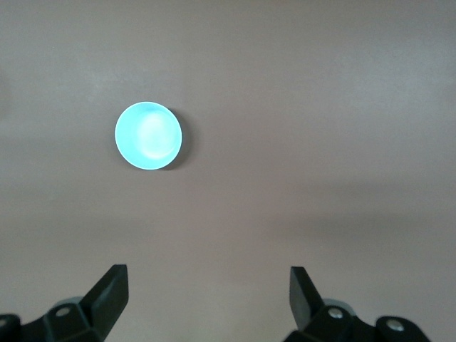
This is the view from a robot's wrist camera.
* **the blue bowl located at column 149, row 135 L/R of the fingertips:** left
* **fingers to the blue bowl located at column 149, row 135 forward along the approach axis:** 14.7 in
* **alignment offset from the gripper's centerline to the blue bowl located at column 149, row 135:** 5.4 in left, then 3.4 in up
